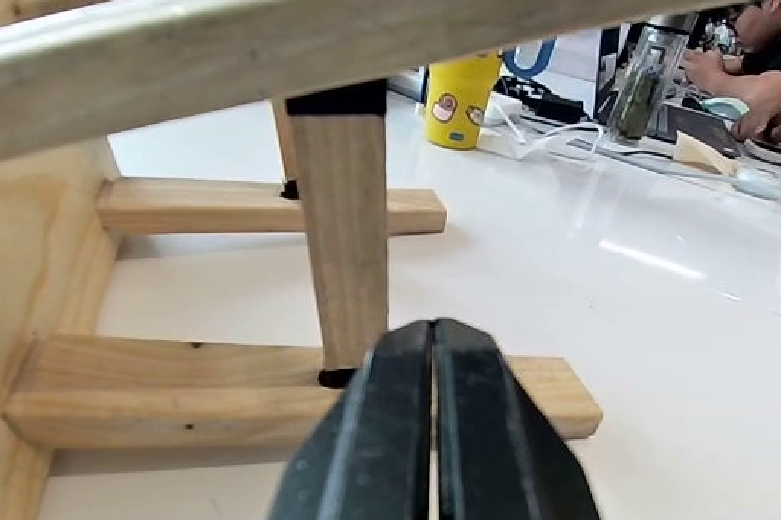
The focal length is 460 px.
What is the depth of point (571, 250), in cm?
37.7
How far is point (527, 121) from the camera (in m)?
0.701
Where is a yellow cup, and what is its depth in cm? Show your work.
Position in the image: (459, 89)
Edges: (428, 96), (487, 101)
Size in the image = √((487 − 428)² + (101 − 96)²) = 59 px
Real size ≈ 6.7 cm
Depth = focal length × real size / size in the image = 460 × 6.7 / 59 = 52.2 cm
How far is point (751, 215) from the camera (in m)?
0.533
